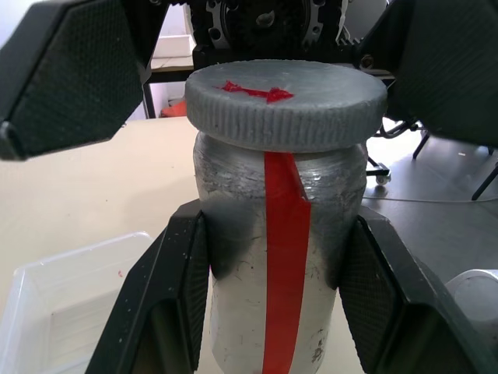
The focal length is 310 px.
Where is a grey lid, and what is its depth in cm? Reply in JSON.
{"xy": [336, 109], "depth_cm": 5.8}
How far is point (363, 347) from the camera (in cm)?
7.1
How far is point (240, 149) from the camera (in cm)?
6.5
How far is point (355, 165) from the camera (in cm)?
6.8
